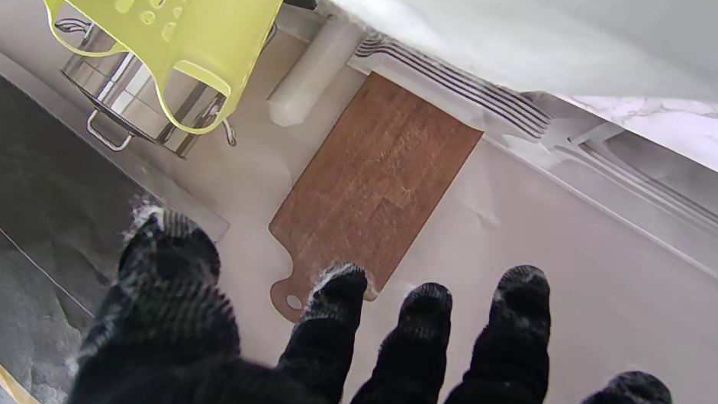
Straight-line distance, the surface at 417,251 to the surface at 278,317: 19 cm.
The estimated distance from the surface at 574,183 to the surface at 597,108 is 10 cm.
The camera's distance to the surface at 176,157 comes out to 56 cm.
